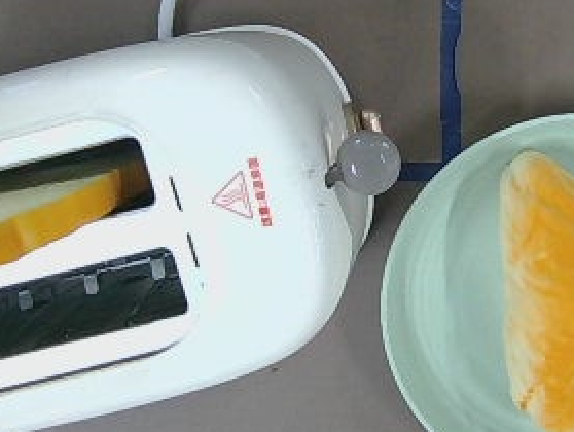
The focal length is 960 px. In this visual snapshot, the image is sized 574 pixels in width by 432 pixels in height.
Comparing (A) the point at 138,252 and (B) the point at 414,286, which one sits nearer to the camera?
(A) the point at 138,252

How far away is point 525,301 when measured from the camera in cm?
45.1

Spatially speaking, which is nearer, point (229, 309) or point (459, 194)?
point (229, 309)

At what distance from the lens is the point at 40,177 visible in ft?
1.23

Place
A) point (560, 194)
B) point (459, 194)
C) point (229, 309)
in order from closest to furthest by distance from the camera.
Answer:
1. point (229, 309)
2. point (560, 194)
3. point (459, 194)

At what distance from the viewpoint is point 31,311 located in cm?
43.0

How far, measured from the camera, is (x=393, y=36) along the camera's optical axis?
18.82 inches

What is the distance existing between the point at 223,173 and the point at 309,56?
13.1 centimetres

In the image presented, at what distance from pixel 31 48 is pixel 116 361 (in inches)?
8.16

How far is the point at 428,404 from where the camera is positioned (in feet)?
1.62

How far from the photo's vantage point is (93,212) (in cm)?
34.4

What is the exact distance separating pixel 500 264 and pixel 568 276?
5.1 centimetres

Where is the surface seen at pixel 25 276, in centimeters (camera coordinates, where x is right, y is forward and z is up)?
(-9.6, 36.8, -2.2)

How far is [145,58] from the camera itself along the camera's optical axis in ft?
1.13

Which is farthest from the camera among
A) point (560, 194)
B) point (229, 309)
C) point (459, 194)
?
point (459, 194)

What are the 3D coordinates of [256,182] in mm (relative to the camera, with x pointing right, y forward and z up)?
(-11, 340, 12)

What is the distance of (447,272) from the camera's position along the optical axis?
1.618ft

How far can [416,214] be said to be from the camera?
0.48 meters

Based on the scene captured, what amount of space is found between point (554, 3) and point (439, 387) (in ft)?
0.68

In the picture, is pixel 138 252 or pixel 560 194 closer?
pixel 138 252

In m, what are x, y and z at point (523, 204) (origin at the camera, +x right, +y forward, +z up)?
(0.113, 0.450, 0.005)

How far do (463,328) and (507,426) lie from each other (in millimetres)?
57

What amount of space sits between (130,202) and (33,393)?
0.263 feet
